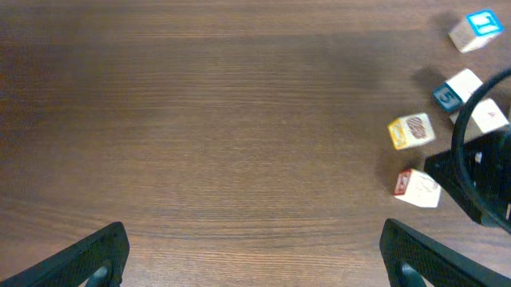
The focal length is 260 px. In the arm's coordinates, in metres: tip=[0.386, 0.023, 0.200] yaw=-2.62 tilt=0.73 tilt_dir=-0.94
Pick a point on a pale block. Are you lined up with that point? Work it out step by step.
Pale block: pixel (410, 130)
Going straight down, the gripper lands at: (272, 221)
Offset right in the image ≈ 0.150 m
Offset up in the image ≈ 0.096 m
Image right, in the arm's axes = (cos(yaw), sin(yaw)) = (cos(-2.62), sin(-2.62)) = (-0.867, -0.498)
Image up, in the arm's axes = (-sin(yaw), cos(yaw)) = (0.498, -0.867)
Move = offset right × image right + offset up × image up = 0.150 × (-0.867, -0.498) + 0.096 × (0.498, -0.867) = (-0.082, -0.158) m
New position = tip + move = (0.386, 0.023) + (-0.082, -0.158) = (0.304, -0.135) m
Distance to move = √((-0.082)² + (-0.158)²) = 0.178 m
Lined up (within 0.02 m)? 0.178 ≥ 0.02, so no
